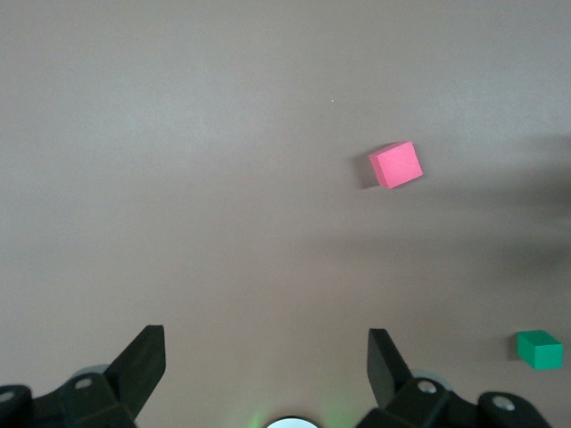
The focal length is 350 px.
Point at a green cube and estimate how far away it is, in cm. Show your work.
Pixel: (540, 349)
Edges: (540, 330), (540, 369)
Size in pixels = 369 - 330 = 39 px
Actual size ≈ 7.2 cm
Depth = focal length · actual size / size in pixels = 350 · 7.2 / 39 = 64.6 cm
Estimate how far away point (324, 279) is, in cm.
65.8
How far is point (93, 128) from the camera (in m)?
0.608
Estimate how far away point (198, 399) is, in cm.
71.2
